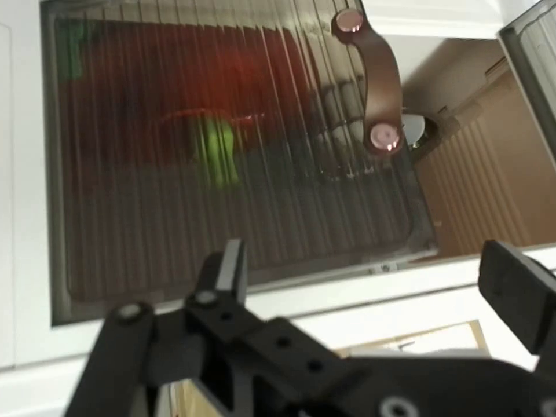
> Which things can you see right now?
A ribbed see-through panel, a strap with two metallic studs, red and green items behind the panel, a white frame, black gripper parts
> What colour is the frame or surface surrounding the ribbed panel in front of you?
White
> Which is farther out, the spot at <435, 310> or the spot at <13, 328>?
The spot at <435, 310>.
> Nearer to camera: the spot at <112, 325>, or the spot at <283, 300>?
The spot at <112, 325>.
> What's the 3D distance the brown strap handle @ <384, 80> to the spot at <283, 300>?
13.3 cm.
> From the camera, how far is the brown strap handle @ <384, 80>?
22.8 cm.
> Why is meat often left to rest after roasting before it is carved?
So it keeps more of its juices
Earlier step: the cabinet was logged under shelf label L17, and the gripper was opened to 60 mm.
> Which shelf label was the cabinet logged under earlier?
The cabinet was logged under shelf label L17.
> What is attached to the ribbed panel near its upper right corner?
A brown strap handle
